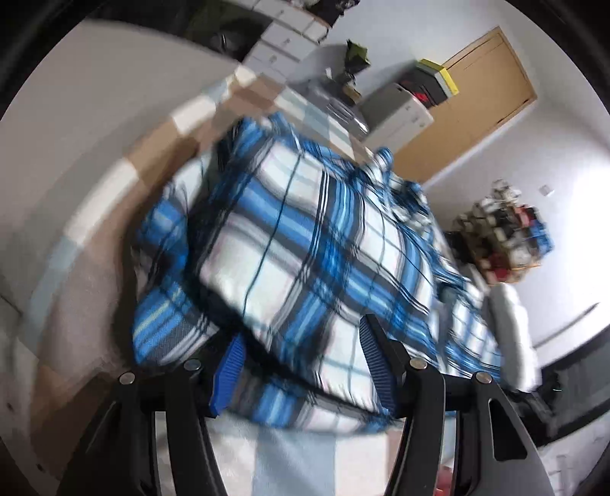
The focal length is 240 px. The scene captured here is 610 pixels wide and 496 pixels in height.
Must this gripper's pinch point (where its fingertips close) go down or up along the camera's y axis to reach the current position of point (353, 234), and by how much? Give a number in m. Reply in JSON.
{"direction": "up", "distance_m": 0.050}

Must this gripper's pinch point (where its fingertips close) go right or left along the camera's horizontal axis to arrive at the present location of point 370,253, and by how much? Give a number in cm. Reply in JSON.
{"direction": "right", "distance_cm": 4.0}

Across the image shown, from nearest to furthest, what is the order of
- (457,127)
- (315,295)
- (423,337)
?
(315,295), (423,337), (457,127)

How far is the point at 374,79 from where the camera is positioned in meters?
1.356

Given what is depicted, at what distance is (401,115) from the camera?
121.5 centimetres

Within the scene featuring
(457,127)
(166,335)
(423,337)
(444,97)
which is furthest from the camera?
(457,127)

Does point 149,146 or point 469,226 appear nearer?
point 149,146

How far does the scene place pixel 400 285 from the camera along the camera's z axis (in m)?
0.151

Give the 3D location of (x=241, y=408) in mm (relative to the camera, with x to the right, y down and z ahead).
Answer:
(-31, 72, 94)

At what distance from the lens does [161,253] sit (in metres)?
0.090

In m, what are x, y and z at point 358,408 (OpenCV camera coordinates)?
(0.029, 0.083, 0.110)

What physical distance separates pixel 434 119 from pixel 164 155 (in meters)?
2.166

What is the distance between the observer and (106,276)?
82 mm

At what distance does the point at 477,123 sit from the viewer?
1.427m

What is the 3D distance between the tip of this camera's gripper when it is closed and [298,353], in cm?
3.0

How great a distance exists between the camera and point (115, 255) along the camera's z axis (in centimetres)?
8.9

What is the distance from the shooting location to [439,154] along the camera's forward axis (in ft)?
5.858

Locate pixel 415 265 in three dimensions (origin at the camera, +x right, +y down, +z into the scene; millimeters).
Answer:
(85, 4, 167)

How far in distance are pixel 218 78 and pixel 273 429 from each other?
0.308m

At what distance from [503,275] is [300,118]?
4.675ft

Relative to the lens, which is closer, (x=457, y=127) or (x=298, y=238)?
(x=298, y=238)

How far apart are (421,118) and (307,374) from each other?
5.506 feet

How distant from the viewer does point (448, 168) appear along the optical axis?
6.179ft

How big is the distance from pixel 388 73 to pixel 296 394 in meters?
2.018

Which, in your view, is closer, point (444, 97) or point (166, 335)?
point (166, 335)

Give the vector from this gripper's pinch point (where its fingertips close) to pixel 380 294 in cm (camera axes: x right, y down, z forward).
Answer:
(4.6, -1.3, 0.8)

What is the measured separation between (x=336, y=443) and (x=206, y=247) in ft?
0.458
